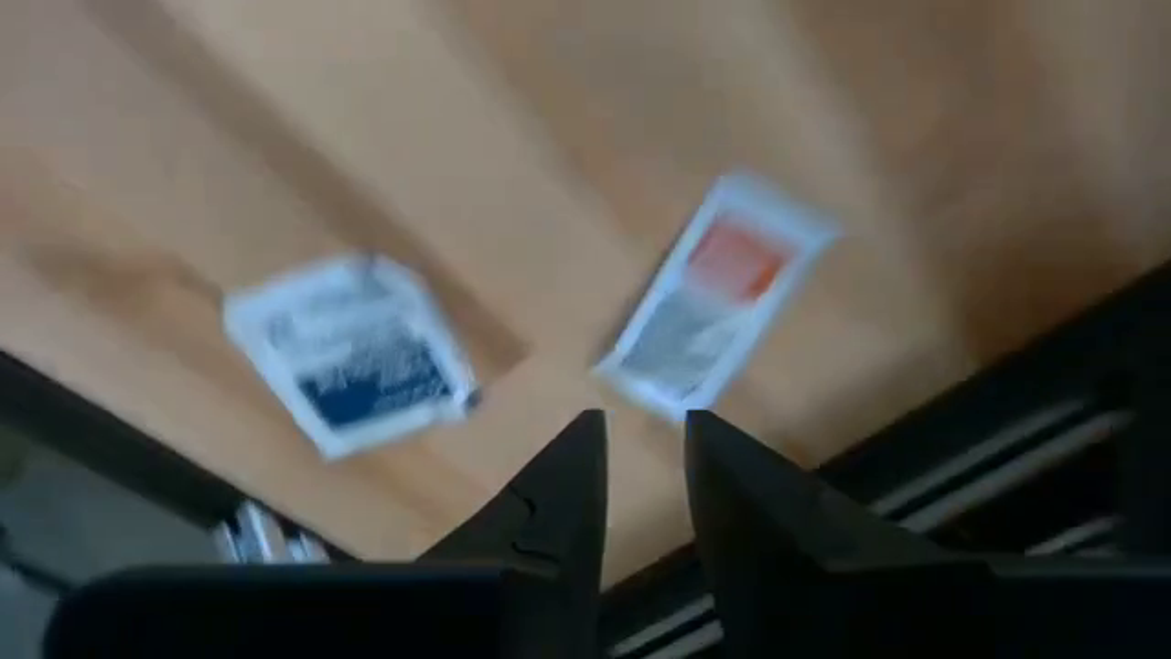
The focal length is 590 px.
If the blue-print packet near (357,357) were in the middle of the frame, which direction, right or left, would the camera turn to put the red-print packet near (712,301) there instead? Answer: Right
After mirroring the image left-to-right, would the red-print packet near (712,301) sit to the right or left of the blue-print packet near (357,357)? Answer: Left
